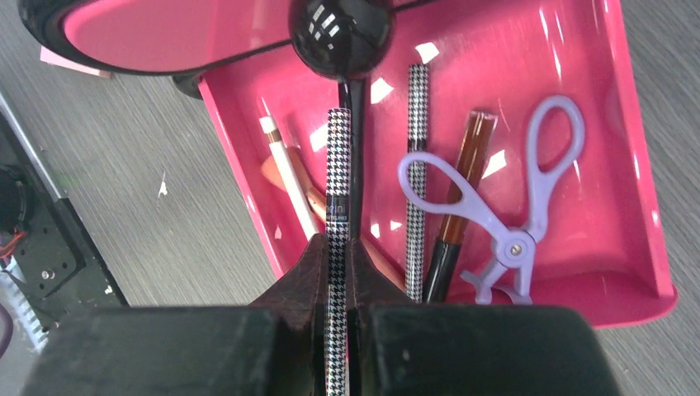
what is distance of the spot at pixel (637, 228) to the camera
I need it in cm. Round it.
Depth: 15 centimeters.
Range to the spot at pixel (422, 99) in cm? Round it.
The spot at pixel (422, 99) sits about 17 centimeters away.
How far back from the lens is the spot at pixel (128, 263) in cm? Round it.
Somewhere near 33 centimeters.
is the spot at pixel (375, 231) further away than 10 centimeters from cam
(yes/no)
yes
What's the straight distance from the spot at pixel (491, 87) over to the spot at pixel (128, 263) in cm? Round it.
Estimated: 33 centimeters.
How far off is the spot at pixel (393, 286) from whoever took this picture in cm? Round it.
The camera is 9 centimeters from the spot at pixel (393, 286).
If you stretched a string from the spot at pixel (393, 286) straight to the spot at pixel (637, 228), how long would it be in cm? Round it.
12 centimeters
